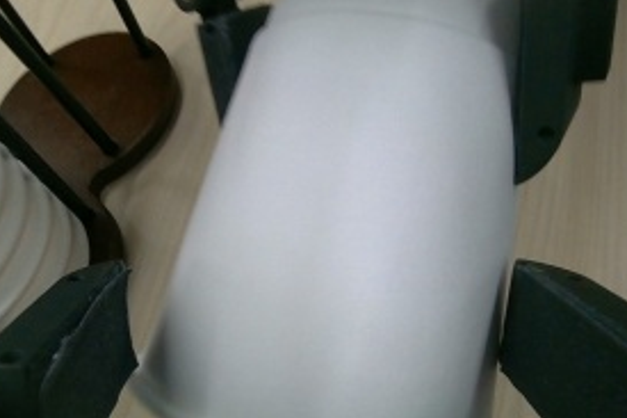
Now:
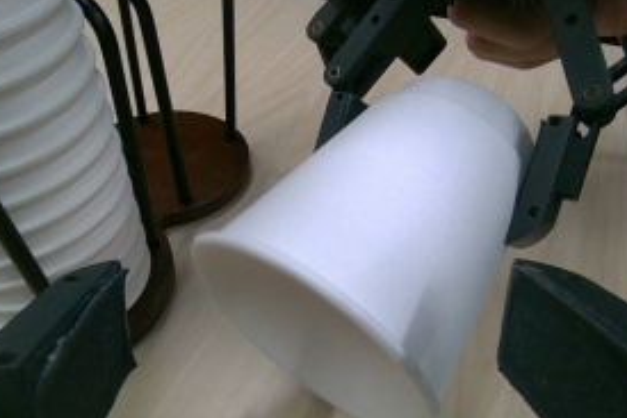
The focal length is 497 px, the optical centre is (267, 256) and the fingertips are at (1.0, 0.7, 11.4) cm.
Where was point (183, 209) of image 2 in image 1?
[111, 161]
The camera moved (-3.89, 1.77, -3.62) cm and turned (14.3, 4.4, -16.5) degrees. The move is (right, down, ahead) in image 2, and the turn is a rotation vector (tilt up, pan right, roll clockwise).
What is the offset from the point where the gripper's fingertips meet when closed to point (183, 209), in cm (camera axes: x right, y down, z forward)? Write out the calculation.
Same point in image 1: (111, 161)
Lens distortion: small
Corrected for the turn = (111, 161) rotated by (-14.3, -4.4, 16.5) degrees = (89, 238)
Parallax in x = 89 - 183 = -94 px
Pixels from centre = 89 - 267 = -178 px
Depth = (focal length · move right - pixels from centre · move ahead) / parallax = (497 · (-3.89) - (-178) · (-3.62)) / (-94) = (-1933.33 - 644.36) / (-94) = -2577.69 / (-94) = 27.4 cm
Right of the camera = (x - centre x) · depth / focal length = (183 - 267) · 27.4 / 497 = -4.6 cm
Down from the camera = (y - centre y) · depth / focal length = (209 - 256) · 27.4 / 497 = -2.6 cm
From the fingertips = (right, down, depth) - fingertips = (-4.6, -2.6, 27.4) - (1.0, 0.7, 11.4) = (-5.6, -3.3, 16.0) cm
Between the fingers? no
